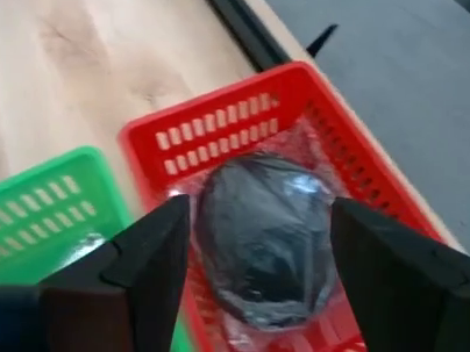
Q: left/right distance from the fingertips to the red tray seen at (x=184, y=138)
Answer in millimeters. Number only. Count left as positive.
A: +34
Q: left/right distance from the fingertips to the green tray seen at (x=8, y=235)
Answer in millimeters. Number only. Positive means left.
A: +123
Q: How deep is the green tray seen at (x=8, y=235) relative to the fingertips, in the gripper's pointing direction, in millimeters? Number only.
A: 70
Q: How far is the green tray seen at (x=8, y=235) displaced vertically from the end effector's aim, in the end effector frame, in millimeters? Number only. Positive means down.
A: +57
